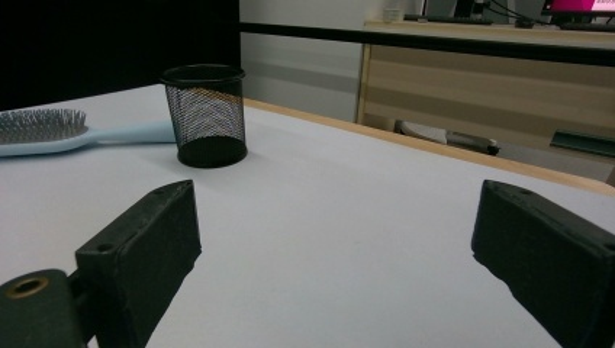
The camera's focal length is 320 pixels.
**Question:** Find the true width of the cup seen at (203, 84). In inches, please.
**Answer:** Close to 3.0 inches.

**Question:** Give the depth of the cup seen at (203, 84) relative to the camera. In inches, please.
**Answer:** 12.4 inches or so.

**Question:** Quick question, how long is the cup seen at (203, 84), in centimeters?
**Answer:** It's 12.4 centimeters long.

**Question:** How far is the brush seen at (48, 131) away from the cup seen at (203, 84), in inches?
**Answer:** Around 9.7 inches.

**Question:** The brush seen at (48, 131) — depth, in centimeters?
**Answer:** Estimated at 40.1 centimeters.

